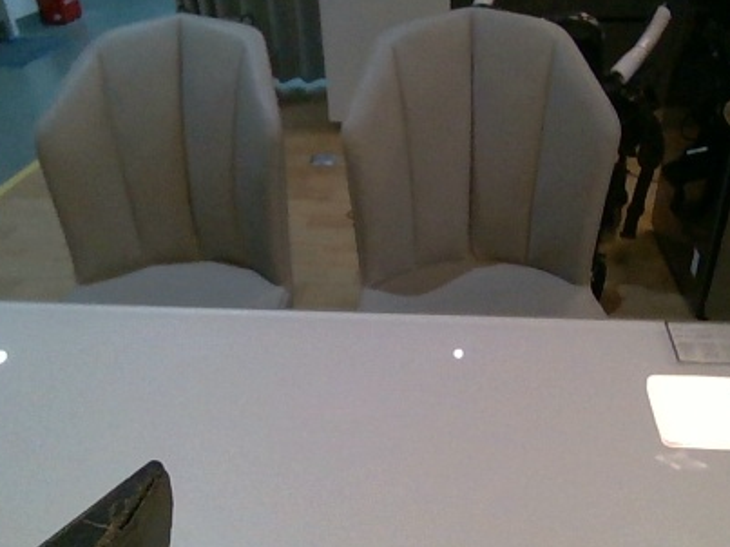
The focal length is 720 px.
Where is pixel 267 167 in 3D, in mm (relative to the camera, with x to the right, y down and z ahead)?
(-148, -161, 1134)

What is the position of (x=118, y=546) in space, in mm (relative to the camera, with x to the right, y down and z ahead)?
(-28, 31, 82)

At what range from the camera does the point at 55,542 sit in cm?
8.0

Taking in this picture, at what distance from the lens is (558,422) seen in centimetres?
63.5

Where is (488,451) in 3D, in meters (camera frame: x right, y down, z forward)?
(0.106, 0.154, 0.608)

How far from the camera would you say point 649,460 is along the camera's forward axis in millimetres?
586

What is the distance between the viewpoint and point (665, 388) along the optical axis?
0.668 m

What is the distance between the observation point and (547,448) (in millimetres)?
606

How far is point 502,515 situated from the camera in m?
0.542

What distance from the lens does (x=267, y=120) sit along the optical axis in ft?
3.661

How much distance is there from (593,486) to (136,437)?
1.310 feet

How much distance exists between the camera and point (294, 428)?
65.0 centimetres

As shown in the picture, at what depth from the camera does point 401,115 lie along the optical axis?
3.617ft
